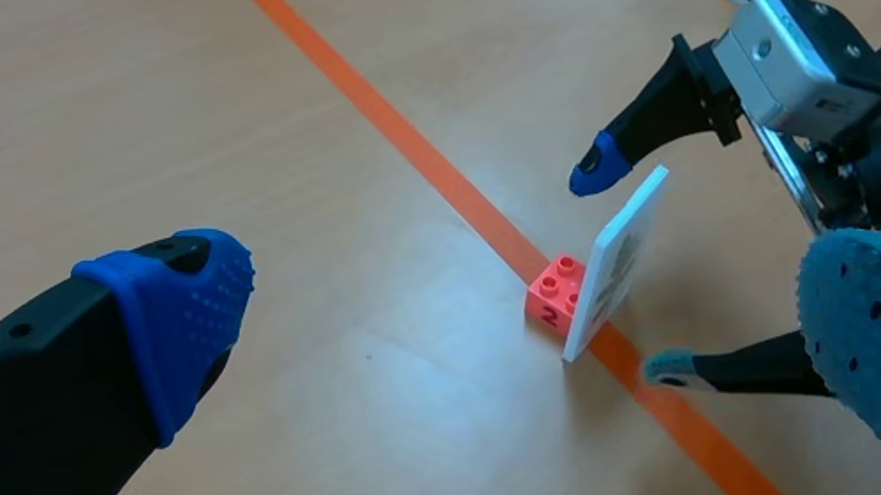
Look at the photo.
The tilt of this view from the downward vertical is 37 degrees.
